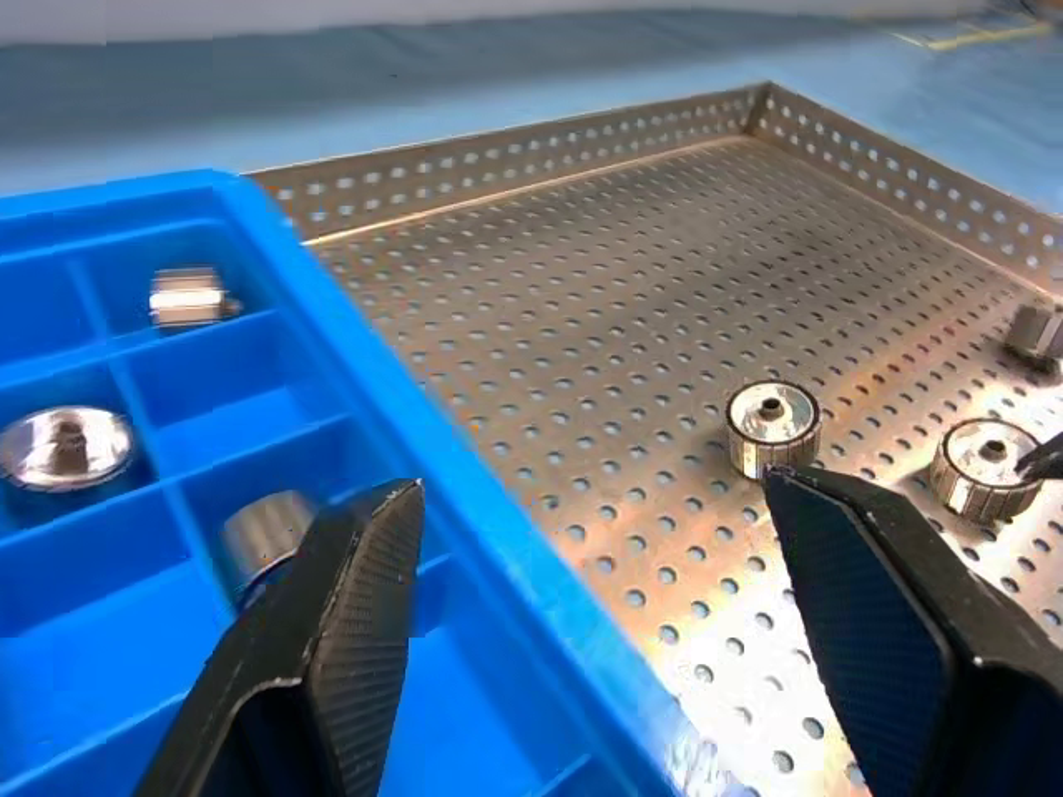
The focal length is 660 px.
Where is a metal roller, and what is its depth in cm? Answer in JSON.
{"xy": [773, 415], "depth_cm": 26.0}
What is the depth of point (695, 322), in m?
0.322
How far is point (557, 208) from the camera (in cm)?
37.4
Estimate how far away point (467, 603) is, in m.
0.162
